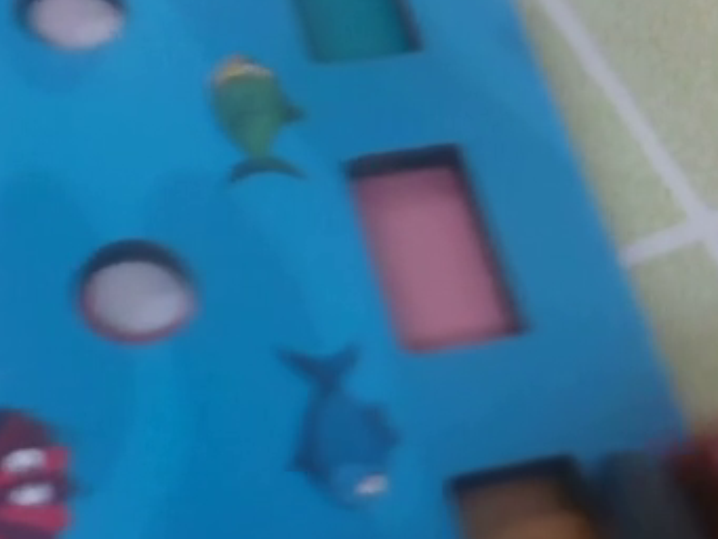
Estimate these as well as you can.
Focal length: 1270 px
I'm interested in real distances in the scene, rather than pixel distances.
> Based on this photo, what's the distance between the spot at pixel <137, 201> and the spot at pixel <365, 434>?
1.4 inches
> Say how far the spot at pixel <152, 190> is from the spot at pixel <125, 297>.
0.5 inches
> Could you tell me how far apart the spot at pixel <457, 344> and the spot at pixel <359, 146> really are?
1.0 inches
